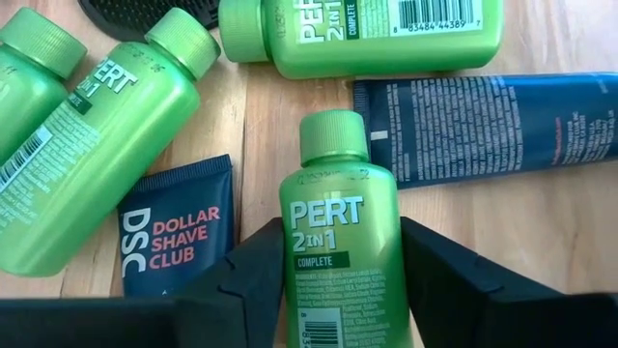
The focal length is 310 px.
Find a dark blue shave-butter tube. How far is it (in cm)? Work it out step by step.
Position in the image: (460, 129)
Edge pixels: (485, 76), (489, 176)
Apparent span = √((489 − 485)² + (176 − 76)²) = 100 px
Real span ≈ 3.5 cm
Distance from the camera = focal length × real span ÷ apparent span = 310 × 3.5 ÷ 100 = 10.8 cm
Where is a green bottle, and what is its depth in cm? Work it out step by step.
Position in the image: (349, 312)
Edge pixels: (285, 233), (398, 227)
Apparent span = √((398 − 285)² + (233 − 227)²) = 113 px
Real span ≈ 3.2 cm
Distance from the camera = focal length × real span ÷ apparent span = 310 × 3.2 ÷ 113 = 8.8 cm
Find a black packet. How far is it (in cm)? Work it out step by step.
Position in the image: (177, 207)
Edge pixels: (120, 228), (233, 223)
Apparent span = √((233 − 120)² + (228 − 223)²) = 113 px
Real span ≈ 4.0 cm
Distance from the camera = focal length × real span ÷ apparent span = 310 × 4.0 ÷ 113 = 11.0 cm
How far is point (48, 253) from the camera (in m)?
0.095
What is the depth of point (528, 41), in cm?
12.8
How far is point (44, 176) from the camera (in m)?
0.094
